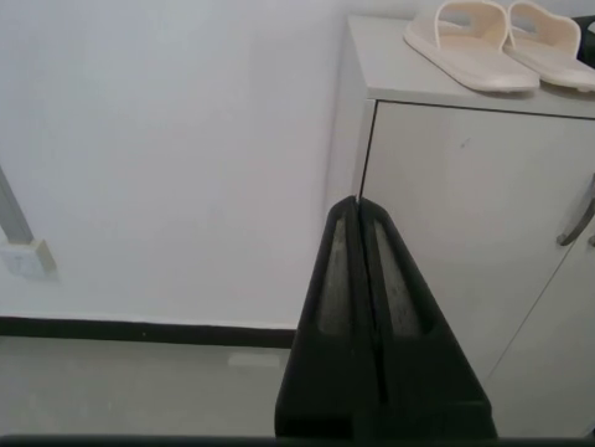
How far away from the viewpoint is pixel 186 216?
822 mm

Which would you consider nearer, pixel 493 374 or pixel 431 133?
pixel 431 133

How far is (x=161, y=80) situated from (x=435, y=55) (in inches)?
17.58

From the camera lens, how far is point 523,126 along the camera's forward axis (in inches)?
14.51

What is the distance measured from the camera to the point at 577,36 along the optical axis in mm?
433

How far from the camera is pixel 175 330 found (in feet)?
3.340

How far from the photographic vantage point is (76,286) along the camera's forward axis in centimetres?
94.6

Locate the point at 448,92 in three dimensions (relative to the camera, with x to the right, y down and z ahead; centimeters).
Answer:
(13.5, -11.8, 35.2)

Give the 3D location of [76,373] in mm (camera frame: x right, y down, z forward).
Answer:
(-529, 359, 984)

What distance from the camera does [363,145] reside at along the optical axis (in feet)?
1.237

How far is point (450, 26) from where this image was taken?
17.16 inches

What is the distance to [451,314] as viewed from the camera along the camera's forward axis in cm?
54.4

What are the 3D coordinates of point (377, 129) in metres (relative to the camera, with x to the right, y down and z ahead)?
(0.074, -0.087, 0.370)

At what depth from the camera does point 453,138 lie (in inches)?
14.82

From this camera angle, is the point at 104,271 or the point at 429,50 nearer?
the point at 429,50

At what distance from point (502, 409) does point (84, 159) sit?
35.52 inches

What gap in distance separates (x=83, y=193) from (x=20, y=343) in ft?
1.658

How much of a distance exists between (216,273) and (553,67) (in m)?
0.746

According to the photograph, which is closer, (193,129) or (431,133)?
(431,133)

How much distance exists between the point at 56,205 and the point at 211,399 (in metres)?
0.546

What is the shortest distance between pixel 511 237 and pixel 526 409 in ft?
1.534

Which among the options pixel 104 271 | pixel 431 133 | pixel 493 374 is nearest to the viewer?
pixel 431 133

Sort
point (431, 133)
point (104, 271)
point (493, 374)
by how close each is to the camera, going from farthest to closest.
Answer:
point (104, 271), point (493, 374), point (431, 133)
